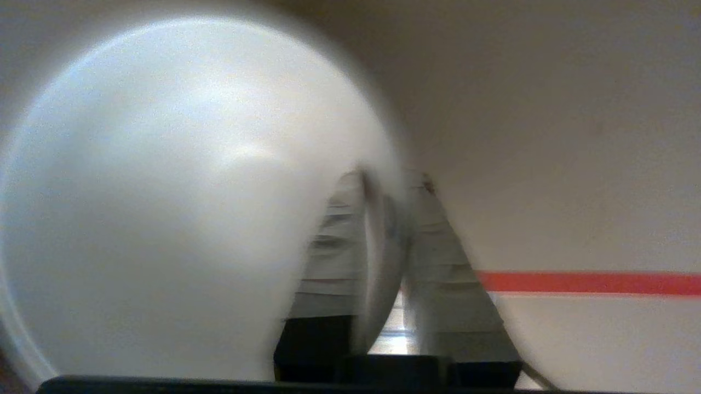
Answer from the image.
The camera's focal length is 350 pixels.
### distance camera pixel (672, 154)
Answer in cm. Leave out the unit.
14.7

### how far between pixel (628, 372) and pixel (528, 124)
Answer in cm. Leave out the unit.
14.7

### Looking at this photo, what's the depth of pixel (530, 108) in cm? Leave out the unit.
14.9

